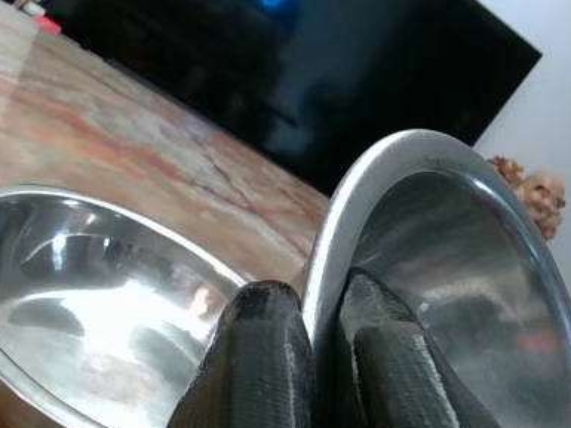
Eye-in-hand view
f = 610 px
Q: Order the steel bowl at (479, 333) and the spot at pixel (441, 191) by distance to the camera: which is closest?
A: The spot at pixel (441, 191).
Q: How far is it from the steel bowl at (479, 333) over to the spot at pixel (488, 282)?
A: About 1.6 cm.
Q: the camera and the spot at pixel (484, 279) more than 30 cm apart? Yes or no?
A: No.
